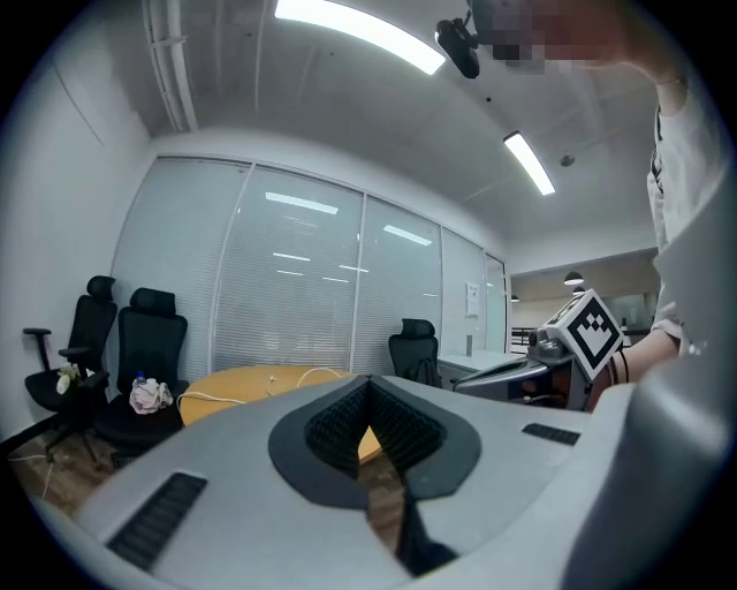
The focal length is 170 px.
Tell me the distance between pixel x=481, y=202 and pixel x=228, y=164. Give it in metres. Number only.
3.7
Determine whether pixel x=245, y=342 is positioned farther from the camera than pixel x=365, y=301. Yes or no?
no
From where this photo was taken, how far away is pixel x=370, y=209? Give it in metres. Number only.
1.6
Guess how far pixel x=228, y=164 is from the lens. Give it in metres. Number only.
1.1
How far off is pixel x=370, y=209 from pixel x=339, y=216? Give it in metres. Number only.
0.3
